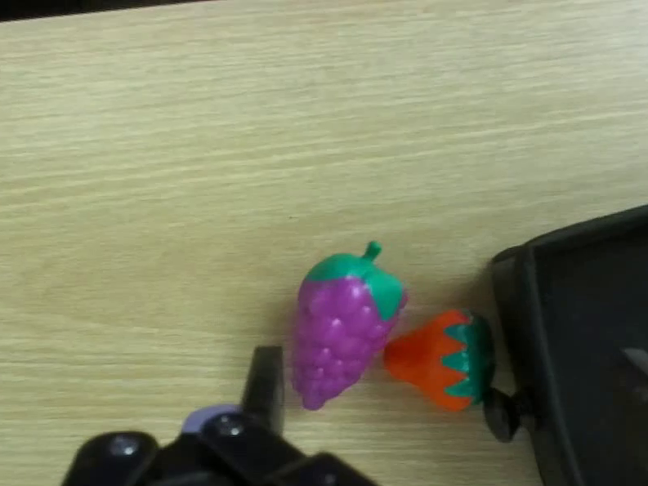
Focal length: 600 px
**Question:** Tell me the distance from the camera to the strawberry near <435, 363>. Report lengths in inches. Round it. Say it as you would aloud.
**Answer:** ten inches

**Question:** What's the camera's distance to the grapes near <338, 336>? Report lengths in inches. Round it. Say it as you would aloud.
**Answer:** ten inches

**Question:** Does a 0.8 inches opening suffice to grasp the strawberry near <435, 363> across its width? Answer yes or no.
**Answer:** no

